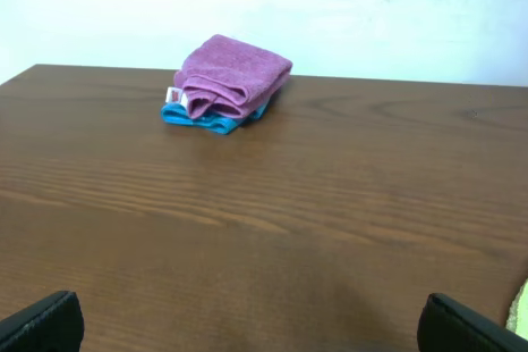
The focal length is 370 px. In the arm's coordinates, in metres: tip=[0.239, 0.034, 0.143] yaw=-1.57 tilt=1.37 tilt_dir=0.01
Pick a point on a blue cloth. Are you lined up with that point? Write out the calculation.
Blue cloth: at (220, 124)
Going straight down, the gripper lands: below the picture
Gap right in the picture ≈ -0.038 m
Gap up in the picture ≈ 0.355 m
Picture right, in the arm's axes = (cos(yaw), sin(yaw)) = (cos(-1.57), sin(-1.57)) = (0.001, -1.000)
Picture up, in the arm's axes = (-sin(yaw), cos(yaw)) = (1.000, 0.001)
Move = gap right × picture right + gap up × picture up = -0.038 × (0.001, -1.000) + 0.355 × (1.000, 0.001) = (0.355, 0.038) m
New position = tip + move = (0.239, 0.034) + (0.355, 0.038) = (0.594, 0.072) m
Distance to move = √(0.355² + 0.038²) = 0.357 m
Lined up (within 0.02 m)? 0.357 ≥ 0.02, so no
